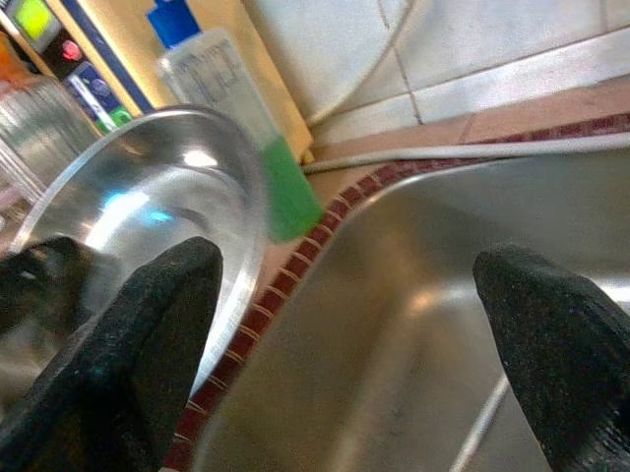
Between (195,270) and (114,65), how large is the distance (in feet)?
0.965

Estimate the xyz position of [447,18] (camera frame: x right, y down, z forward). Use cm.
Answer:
(11.6, -18.5, 34.1)

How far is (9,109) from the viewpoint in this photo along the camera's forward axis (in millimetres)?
326

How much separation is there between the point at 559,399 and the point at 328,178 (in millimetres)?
353

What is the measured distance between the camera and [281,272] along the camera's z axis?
313mm

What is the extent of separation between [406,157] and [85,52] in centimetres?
28.3

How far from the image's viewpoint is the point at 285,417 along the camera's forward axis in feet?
0.924

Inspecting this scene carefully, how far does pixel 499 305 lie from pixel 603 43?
320mm

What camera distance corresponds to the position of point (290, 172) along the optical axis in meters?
0.324

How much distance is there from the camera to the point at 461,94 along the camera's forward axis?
14.75 inches

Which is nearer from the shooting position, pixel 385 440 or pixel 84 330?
pixel 84 330

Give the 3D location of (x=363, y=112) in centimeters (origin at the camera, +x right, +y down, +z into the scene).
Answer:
(5.5, -13.1, 43.7)

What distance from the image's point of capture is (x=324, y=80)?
43.6 centimetres

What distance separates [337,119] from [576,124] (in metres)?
0.244

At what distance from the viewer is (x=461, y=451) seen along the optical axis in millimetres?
292

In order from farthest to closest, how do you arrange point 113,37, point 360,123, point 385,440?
point 360,123
point 385,440
point 113,37

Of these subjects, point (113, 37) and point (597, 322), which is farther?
point (113, 37)

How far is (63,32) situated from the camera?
312 mm

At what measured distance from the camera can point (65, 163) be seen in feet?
1.169

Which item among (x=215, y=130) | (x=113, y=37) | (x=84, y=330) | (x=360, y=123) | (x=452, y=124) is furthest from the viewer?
(x=360, y=123)

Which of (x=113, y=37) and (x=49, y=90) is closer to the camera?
(x=113, y=37)

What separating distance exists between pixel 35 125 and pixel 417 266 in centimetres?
36.7

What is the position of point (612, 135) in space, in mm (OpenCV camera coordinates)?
(198, -63, 260)
